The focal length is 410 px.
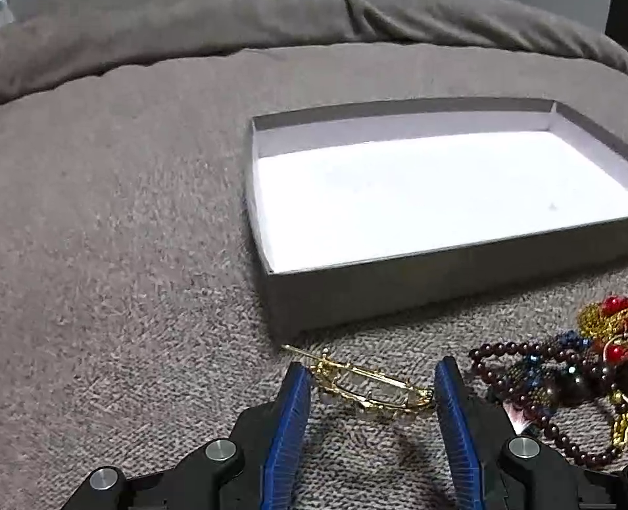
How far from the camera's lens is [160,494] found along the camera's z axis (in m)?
0.068

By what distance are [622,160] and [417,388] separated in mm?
280

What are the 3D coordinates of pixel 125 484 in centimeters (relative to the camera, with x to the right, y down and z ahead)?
(-4.0, 4.5, 6.7)

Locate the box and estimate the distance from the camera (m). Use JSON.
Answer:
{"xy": [473, 273], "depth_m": 0.174}

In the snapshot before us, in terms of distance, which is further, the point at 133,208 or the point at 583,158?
the point at 583,158

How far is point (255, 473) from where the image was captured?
2.84 inches

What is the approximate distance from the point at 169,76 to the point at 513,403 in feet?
1.956

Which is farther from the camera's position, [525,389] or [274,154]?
[274,154]

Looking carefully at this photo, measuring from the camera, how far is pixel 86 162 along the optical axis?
341 mm

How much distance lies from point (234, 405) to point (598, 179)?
0.320 m

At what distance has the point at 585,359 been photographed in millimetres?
138

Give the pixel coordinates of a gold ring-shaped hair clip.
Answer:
(368, 388)

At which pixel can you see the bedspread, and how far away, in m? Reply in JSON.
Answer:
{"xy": [46, 300], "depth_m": 0.204}

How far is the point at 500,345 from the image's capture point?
15.0 cm

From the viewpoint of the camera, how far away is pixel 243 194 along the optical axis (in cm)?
27.9

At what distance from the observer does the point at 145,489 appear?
0.228 feet

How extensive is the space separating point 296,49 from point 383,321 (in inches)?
22.91

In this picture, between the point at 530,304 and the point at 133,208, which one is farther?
the point at 133,208

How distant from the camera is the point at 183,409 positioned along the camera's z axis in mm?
152

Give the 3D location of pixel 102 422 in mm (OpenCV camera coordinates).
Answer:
(-92, 68, 144)
